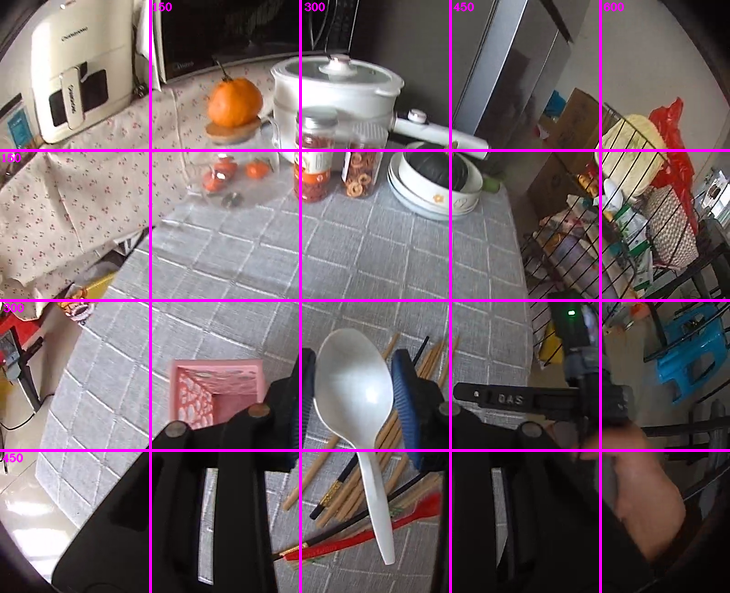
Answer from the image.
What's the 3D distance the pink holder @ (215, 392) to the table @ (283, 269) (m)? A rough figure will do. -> About 0.18 m, straight-line.
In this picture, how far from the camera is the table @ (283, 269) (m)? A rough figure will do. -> Maybe 0.35 m.
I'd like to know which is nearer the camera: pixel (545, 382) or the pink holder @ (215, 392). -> Should be the pink holder @ (215, 392).
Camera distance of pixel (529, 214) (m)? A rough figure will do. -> About 1.02 m from the camera.
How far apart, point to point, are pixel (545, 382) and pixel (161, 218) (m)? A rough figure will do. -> Just about 1.01 m.
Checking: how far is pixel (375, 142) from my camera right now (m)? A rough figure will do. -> Roughly 0.38 m.
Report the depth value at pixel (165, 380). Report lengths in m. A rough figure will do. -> Pixel (165, 380) sits about 0.25 m away.
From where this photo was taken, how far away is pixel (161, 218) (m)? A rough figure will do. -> About 0.49 m.
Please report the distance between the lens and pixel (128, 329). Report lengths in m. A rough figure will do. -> About 0.27 m.
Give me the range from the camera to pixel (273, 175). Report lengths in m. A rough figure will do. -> Roughly 0.45 m.
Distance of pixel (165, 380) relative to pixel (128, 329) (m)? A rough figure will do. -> Estimated: 0.09 m.
